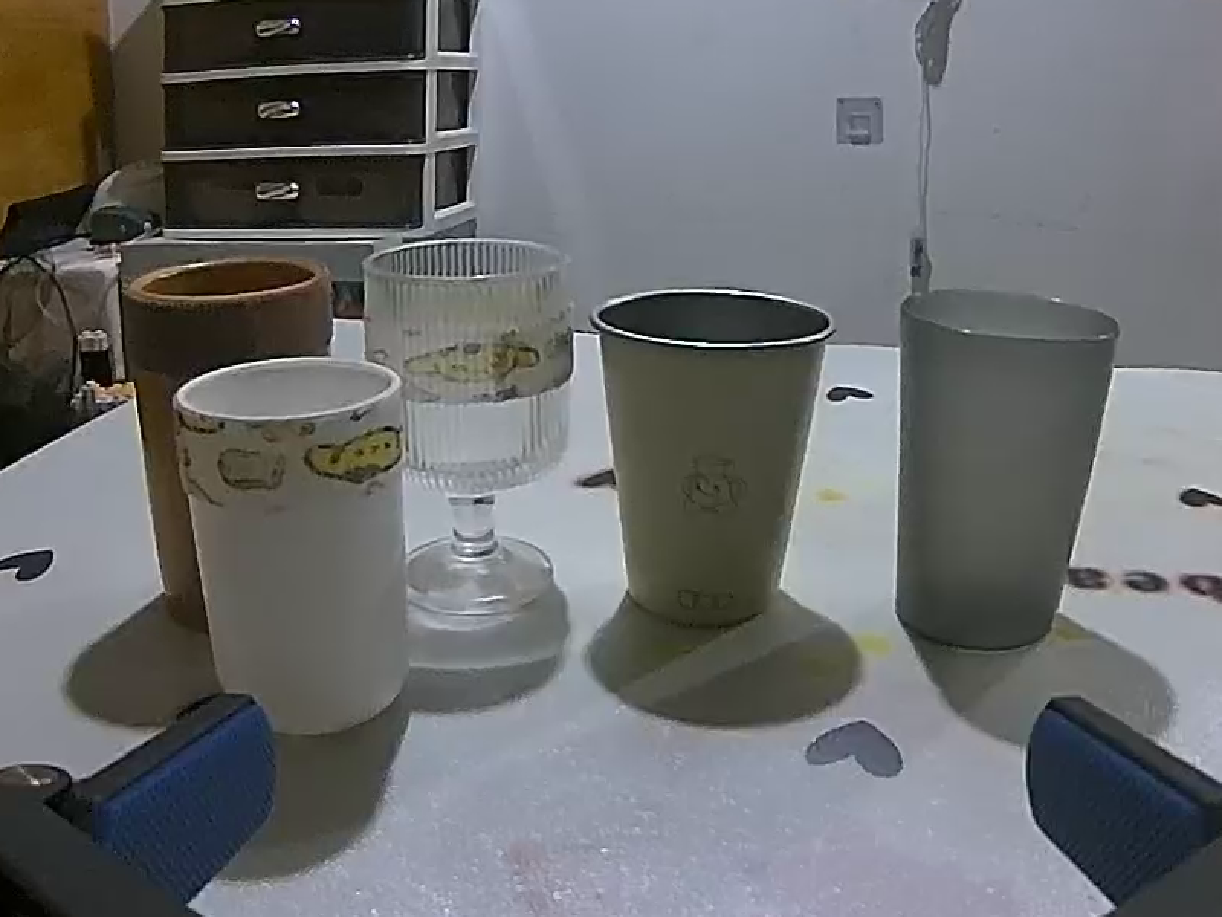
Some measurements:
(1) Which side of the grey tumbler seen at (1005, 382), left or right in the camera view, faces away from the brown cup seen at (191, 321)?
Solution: Right
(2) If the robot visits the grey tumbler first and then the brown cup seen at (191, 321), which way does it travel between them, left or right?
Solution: Left
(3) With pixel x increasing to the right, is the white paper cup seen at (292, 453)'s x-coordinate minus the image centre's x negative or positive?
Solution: Negative
